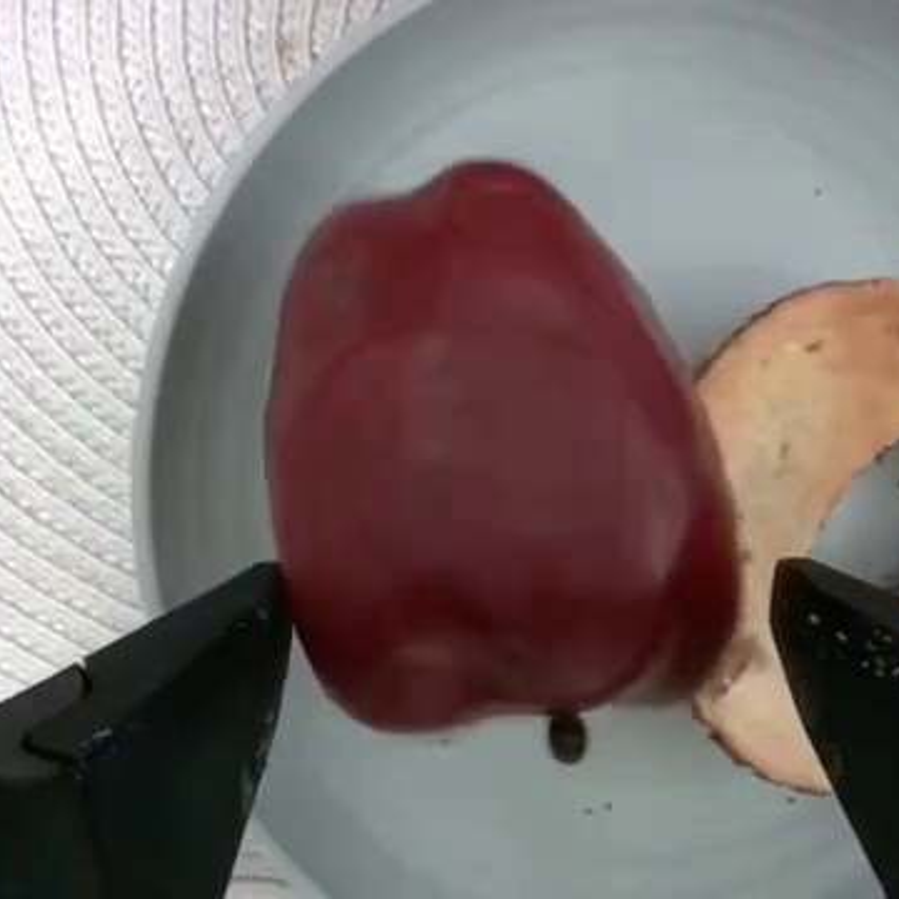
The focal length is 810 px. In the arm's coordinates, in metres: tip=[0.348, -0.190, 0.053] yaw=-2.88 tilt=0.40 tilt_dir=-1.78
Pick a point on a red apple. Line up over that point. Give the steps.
Red apple: pixel (505, 520)
Where the gripper would land: (534, 598)
Error right in the picture ≈ -0.006 m
Error up in the picture ≈ 0.011 m
Picture right, in the arm's axes = (cos(yaw), sin(yaw)) = (cos(-2.88), sin(-2.88)) = (-0.966, -0.259)
Picture up, in the arm's axes = (-sin(yaw), cos(yaw)) = (0.259, -0.966)
Move = error right * picture right + error up * picture up = -0.006 * (-0.966, -0.259) + 0.011 * (0.259, -0.966) = (0.009, -0.009) m
Target = tip + move = (0.348, -0.190) + (0.009, -0.009) = (0.357, -0.199) m
Length of the move = sqrt(0.009^2 + (-0.009)^2) = 0.013 m
Already lined up (within 0.02 m)? 0.013 < 0.02, so yes
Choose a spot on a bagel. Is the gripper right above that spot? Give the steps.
Bagel: pixel (865, 365)
Where the gripper would land: (534, 598)
Error right in the picture ≈ 0.074 m
Error up in the picture ≈ 0.036 m
Picture right, in the arm's axes = (cos(yaw), sin(yaw)) = (cos(-2.88), sin(-2.88)) = (-0.966, -0.259)
Picture up, in the arm's axes = (-sin(yaw), cos(yaw)) = (0.259, -0.966)
Move = error right * picture right + error up * picture up = 0.074 * (-0.966, -0.259) + 0.036 * (0.259, -0.966) = (-0.062, -0.054) m
Target = tip + move = (0.348, -0.190) + (-0.062, -0.054) = (0.286, -0.244) m
Length of the move = sqrt((-0.062)^2 + (-0.054)^2) = 0.082 m
Lined up (within 0.02 m)? 0.082 >= 0.02, so no
